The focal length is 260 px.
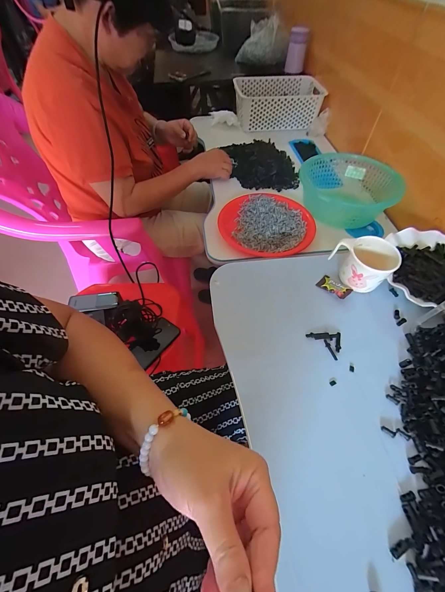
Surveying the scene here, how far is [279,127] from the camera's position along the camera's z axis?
93.7 cm

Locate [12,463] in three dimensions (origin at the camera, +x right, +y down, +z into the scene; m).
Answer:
(-0.126, 0.100, 0.156)

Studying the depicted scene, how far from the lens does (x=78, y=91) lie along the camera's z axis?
2.057 ft

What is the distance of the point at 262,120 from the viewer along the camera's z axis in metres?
0.910

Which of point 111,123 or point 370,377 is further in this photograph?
point 111,123

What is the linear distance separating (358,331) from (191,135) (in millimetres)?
726

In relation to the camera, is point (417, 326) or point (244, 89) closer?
point (417, 326)

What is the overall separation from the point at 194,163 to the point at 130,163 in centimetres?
18.3

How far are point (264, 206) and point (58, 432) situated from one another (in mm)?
622

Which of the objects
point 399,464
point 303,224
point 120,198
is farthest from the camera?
point 120,198

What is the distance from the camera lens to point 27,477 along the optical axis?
0.523ft

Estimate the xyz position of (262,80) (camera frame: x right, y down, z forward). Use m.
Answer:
(0.145, -0.778, 0.939)

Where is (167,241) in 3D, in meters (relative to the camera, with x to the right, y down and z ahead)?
(-0.182, -0.180, 0.864)

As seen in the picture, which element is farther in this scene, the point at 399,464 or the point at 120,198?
the point at 120,198

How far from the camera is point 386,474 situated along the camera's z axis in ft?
1.036

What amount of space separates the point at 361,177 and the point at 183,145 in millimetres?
549

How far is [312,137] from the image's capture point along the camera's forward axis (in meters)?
0.915

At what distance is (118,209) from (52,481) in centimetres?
71.8

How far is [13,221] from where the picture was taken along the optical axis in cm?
68.5

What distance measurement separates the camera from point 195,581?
30.9 cm

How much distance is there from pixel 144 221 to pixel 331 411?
0.768 metres

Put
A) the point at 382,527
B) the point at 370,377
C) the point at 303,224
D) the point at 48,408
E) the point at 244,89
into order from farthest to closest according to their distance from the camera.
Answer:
the point at 244,89
the point at 303,224
the point at 370,377
the point at 382,527
the point at 48,408

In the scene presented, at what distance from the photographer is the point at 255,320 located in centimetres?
43.5
